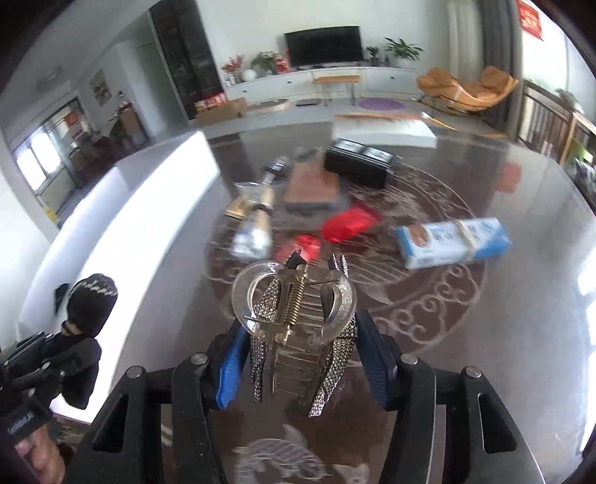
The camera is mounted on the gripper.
### From where the camera sits, does the glossy brown table at (484, 335) lie nearer than the blue-and-white pack at (453, 242)? (yes/no)
yes

### How far back from the lens is the surface at (363, 70), in m?
1.857

### How far away from the viewer does the surface at (494, 202) sit, in m?
0.245

### Estimate how far from the lens the surface at (305, 82) is. [m]
2.133

### Check whether the distance from the camera to the surface at (209, 157) exceeds 0.87 metres. (yes/no)
no

